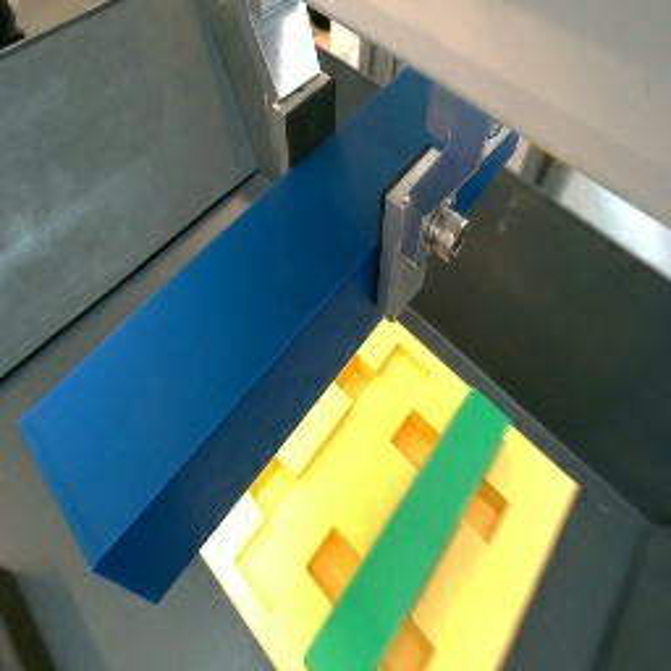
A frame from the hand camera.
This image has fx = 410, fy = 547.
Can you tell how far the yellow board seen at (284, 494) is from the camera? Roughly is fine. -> approx. 0.33 m
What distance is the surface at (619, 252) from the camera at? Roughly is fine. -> approx. 0.30 m
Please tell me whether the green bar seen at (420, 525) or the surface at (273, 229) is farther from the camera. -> the green bar seen at (420, 525)
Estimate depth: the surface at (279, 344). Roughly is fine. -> approx. 0.12 m
